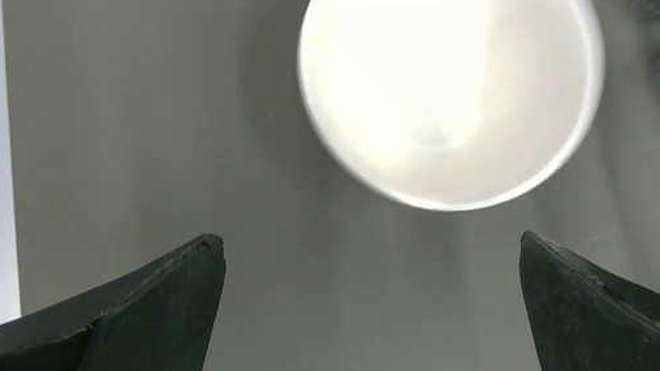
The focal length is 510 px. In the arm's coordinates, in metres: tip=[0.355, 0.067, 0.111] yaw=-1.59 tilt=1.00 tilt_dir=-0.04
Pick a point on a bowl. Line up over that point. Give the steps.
Bowl: at (451, 39)
Spot straight below the gripper: (364, 245)
Offset right in the image ≈ 0.041 m
Offset up in the image ≈ 0.097 m
Image right, in the arm's axes = (cos(yaw), sin(yaw)) = (cos(-1.59), sin(-1.59)) = (-0.019, -1.000)
Image up, in the arm's axes = (-sin(yaw), cos(yaw)) = (1.000, -0.019)
Move = offset right × image right + offset up × image up = 0.041 × (-0.019, -1.000) + 0.097 × (1.000, -0.019) = (0.096, -0.043) m
Goal = tip + move = (0.355, 0.067) + (0.096, -0.043) = (0.451, 0.024) m
Distance to move = √(0.096² + (-0.043)²) = 0.105 m
Lined up before moving (within 0.02 m)? 0.105 ≥ 0.02, so no
